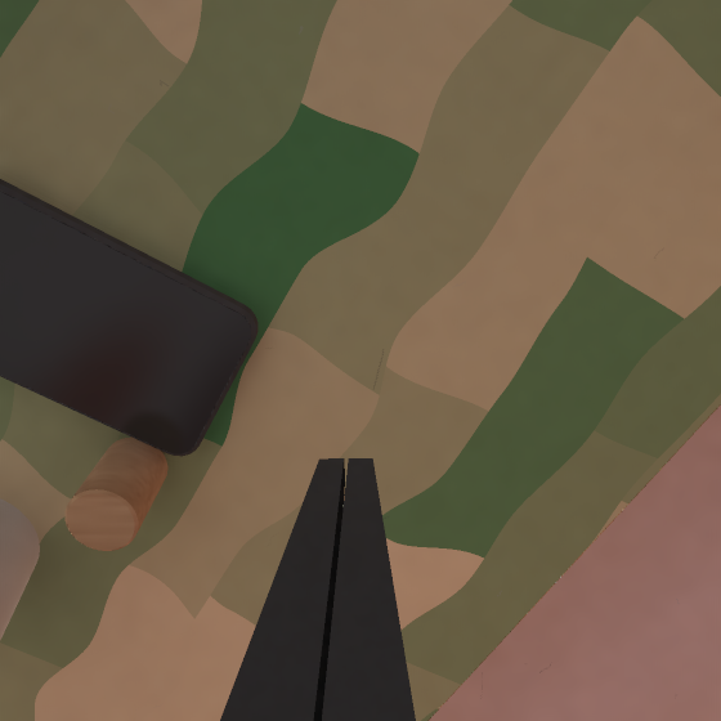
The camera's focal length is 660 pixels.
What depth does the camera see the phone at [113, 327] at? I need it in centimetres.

25.6 centimetres

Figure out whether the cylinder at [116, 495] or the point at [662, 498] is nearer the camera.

The cylinder at [116, 495]

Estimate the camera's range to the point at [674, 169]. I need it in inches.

9.6 inches

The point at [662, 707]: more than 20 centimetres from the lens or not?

Yes

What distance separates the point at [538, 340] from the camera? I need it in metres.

0.268 metres

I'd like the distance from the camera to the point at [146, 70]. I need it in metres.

0.231 metres

